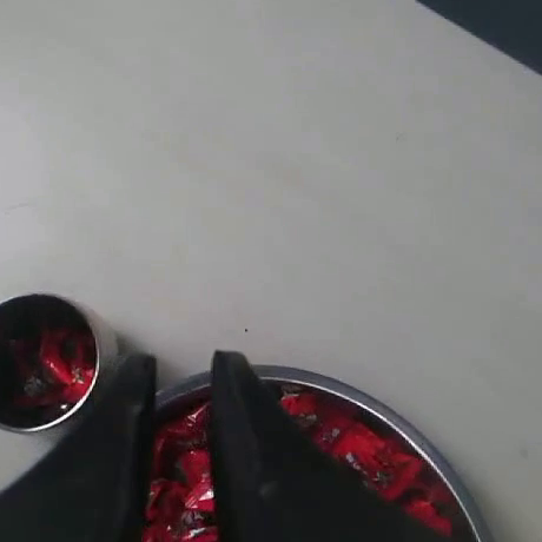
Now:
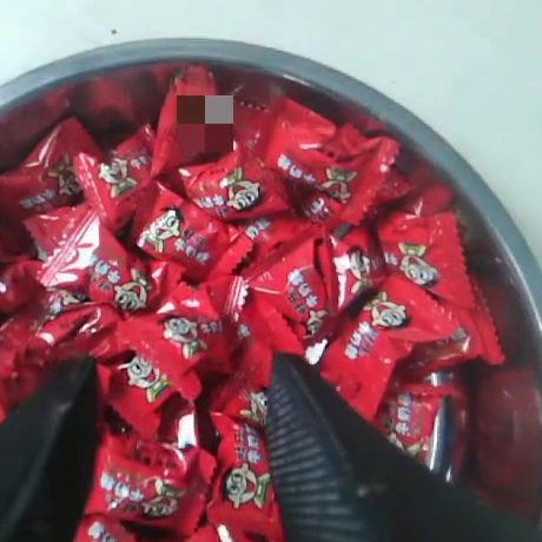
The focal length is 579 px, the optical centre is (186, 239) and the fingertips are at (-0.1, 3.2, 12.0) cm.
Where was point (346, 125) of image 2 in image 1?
[391, 443]
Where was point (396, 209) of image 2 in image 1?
[415, 495]
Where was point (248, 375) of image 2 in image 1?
out of view
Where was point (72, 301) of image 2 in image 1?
[200, 517]
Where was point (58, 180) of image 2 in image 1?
[202, 434]
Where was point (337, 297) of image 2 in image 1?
out of view
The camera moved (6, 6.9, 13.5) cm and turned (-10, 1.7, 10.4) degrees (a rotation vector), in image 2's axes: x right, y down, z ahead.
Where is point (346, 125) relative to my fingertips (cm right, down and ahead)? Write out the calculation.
Same point in image 1: (391, 443)
Lens distortion: small
Without the rotation = (391, 443) rotated by (10, -1.7, -10.4) degrees = (387, 298)
Shift in y = 298 − 125 = 173 px
Pixels from centre = 298 − 239 = 59 px
Depth = (focal length × move down − pixels from centre × move ahead) ÷ shift = (579 × 6.9 − 59 × 13.5) ÷ 173 = (3995.1 − 796.5) ÷ 173 = 3198.6 ÷ 173 = 18.5 cm
Right of the camera = (x − centre x) × depth ÷ focal length = (346 − 186) × 18.5 ÷ 579 = 5.1 cm
Down from the camera = (y − centre y) × depth ÷ focal length = (125 − 239) × 18.5 ÷ 579 = -3.6 cm
Offset = (right, down, depth) − fingertips = (5.1, -3.6, 18.5) − (-0.1, 3.2, 12.0) = (5.2, -6.8, 6.5) cm
If I closed now, would that point be between the fingertips? no
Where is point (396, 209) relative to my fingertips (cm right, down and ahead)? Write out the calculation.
Same point in image 1: (415, 495)
Lens distortion: small
Without the rotation = (415, 495) rotated by (10, -1.7, -10.4) degrees = (415, 340)
Shift in y = 340 − 209 = 131 px
Pixels from centre = 340 − 239 = 101 px
Depth = (focal length × move down − pixels from centre × move ahead) ÷ shift = (579 × 6.9 − 101 × 13.5) ÷ 131 = (3995.1 − 1363.5) ÷ 131 = 2631.6 ÷ 131 = 20.1 cm
Right of the camera = (x − centre x) × depth ÷ focal length = (396 − 186) × 20.1 ÷ 579 = 7.3 cm
Down from the camera = (y − centre y) × depth ÷ focal length = (209 − 239) × 20.1 ÷ 579 = -1.0 cm
Offset = (right, down, depth) − fingertips = (7.3, -1.0, 20.1) − (-0.1, 3.2, 12.0) = (7.4, -4.2, 8.1) cm
If I closed now, would that point be between the fingertips? no
